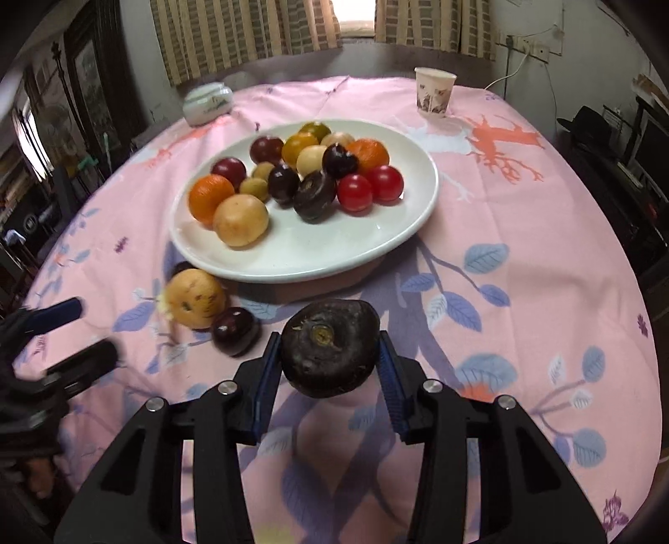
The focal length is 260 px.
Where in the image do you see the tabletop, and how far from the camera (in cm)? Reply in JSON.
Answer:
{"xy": [523, 251], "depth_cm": 16.8}

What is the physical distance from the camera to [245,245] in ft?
0.67

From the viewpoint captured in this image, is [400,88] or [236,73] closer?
[400,88]

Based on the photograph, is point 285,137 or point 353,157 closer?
point 353,157

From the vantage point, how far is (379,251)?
0.498ft

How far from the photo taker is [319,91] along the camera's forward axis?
0.48m

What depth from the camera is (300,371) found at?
0.332 feet

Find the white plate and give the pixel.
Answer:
(418, 201)

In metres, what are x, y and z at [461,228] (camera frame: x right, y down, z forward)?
(0.110, -0.038, 0.195)

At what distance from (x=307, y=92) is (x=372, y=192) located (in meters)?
0.47

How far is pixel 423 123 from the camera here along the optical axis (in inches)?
13.05

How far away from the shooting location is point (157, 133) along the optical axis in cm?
83.6

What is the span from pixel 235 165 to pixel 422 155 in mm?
188

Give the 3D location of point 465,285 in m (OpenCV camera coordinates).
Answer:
(0.096, 0.009, 0.166)

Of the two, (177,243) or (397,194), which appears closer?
(177,243)

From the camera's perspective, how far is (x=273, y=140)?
0.839 ft

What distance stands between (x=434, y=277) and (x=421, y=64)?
3.601ft

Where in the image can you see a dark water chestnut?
(330, 347)

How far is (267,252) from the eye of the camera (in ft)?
0.65

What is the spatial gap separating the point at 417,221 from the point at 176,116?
5.467ft
